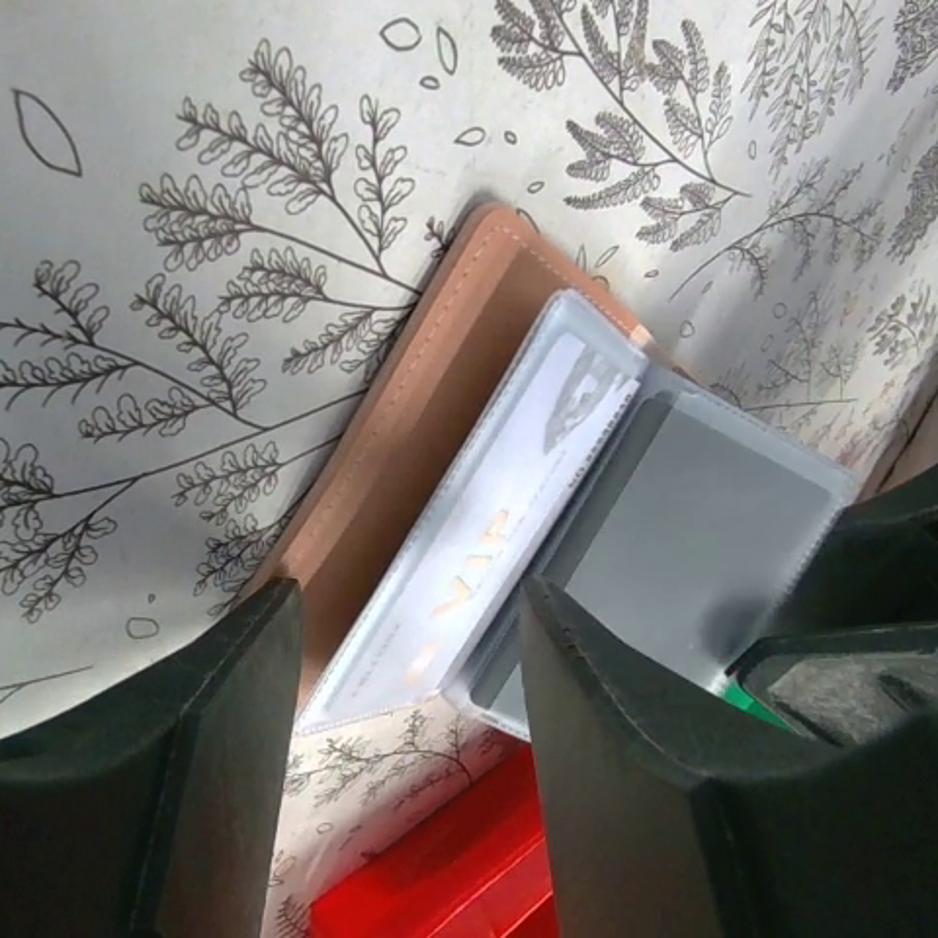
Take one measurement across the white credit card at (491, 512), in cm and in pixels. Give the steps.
Actual size ≈ 9.2 cm
Opposite edges: (368, 717), (607, 322)
Size in pixels = sqrt((607 - 368)^2 + (717 - 322)^2) = 462 px
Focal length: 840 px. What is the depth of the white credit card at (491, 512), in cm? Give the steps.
Distance from the camera = focal length * actual size / size in pixels = 840 * 9.2 / 462 = 16.7 cm
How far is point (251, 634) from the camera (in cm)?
11.0
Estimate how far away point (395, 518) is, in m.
0.158
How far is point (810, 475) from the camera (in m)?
0.195
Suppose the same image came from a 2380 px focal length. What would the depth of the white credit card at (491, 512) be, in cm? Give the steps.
Distance from the camera = focal length * actual size / size in pixels = 2380 * 9.2 / 462 = 47.4 cm
